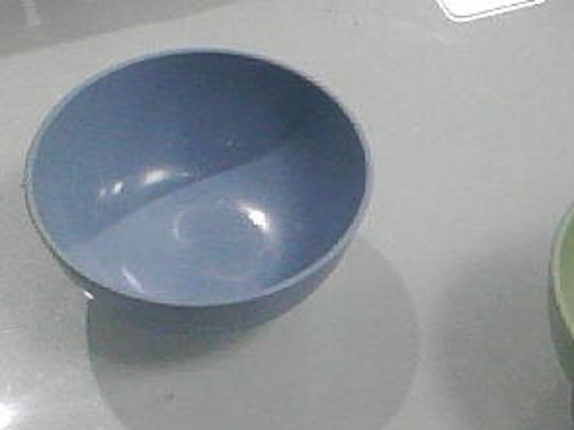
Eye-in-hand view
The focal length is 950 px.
Prompt: Wider than 30 cm? I mean the blue bowl. Format: JSON
Response: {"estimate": false}

